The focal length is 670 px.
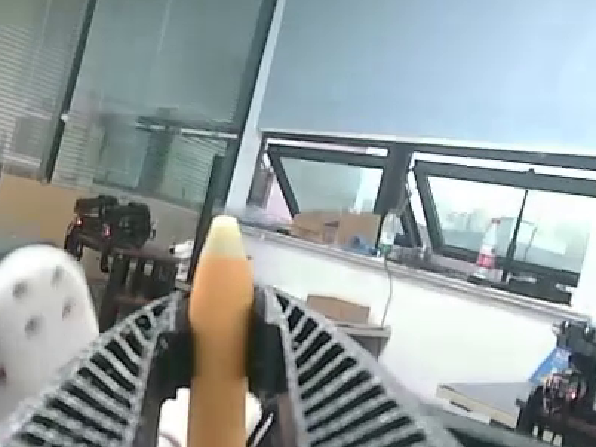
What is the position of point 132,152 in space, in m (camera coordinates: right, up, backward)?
(-0.852, 0.367, -3.425)

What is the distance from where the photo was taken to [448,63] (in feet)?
9.446

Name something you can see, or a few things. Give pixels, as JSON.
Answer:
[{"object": "pen", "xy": [215, 437]}]

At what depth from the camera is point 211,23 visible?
3.638 metres

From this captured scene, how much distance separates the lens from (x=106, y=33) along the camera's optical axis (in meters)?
3.316

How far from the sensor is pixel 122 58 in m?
3.370

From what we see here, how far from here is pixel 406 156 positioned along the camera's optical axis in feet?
9.716

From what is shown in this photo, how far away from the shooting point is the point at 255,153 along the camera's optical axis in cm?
369.3

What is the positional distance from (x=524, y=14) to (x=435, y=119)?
534 mm

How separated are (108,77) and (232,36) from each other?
0.758m

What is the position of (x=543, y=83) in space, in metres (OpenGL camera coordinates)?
(0.929, 0.529, -2.549)

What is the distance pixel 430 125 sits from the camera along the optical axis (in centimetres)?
288.3

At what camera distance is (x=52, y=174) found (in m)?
3.206

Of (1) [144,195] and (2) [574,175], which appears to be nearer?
(2) [574,175]

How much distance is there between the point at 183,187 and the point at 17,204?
1.028 metres

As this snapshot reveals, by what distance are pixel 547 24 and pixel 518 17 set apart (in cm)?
14.1

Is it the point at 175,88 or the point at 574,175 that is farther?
the point at 175,88
